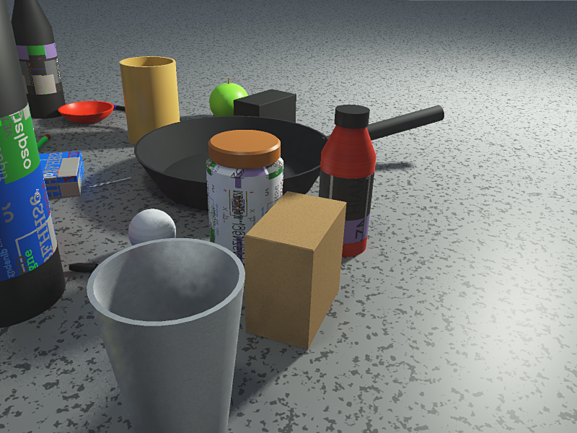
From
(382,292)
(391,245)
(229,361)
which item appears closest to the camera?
(229,361)

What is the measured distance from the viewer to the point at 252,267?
357 mm

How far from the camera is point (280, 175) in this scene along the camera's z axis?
0.45 m

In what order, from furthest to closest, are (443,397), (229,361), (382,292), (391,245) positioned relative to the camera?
1. (391,245)
2. (382,292)
3. (443,397)
4. (229,361)

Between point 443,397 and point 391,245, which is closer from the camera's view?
point 443,397

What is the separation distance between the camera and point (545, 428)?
1.034 ft

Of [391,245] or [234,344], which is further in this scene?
[391,245]

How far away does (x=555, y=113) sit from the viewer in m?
0.95

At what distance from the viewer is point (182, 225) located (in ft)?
1.75

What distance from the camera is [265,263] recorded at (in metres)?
0.35

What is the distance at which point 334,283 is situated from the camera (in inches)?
16.27

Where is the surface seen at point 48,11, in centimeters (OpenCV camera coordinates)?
(-101.1, -86.2, 216.3)

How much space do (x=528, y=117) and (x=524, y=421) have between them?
74.1 centimetres

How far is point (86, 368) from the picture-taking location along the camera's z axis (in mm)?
349

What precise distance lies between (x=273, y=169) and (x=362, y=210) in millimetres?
93

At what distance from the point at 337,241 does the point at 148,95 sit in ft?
1.42

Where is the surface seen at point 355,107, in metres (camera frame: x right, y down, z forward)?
(0.058, -0.095, 0.449)

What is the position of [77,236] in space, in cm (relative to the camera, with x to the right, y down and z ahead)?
(-20.8, 2.0, 50.7)

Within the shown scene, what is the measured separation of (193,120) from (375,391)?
1.589 feet

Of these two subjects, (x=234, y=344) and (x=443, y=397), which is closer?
(x=234, y=344)

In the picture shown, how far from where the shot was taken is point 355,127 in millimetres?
438

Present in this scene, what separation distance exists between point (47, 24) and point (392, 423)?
782 mm

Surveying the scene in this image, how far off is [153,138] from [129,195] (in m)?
0.10
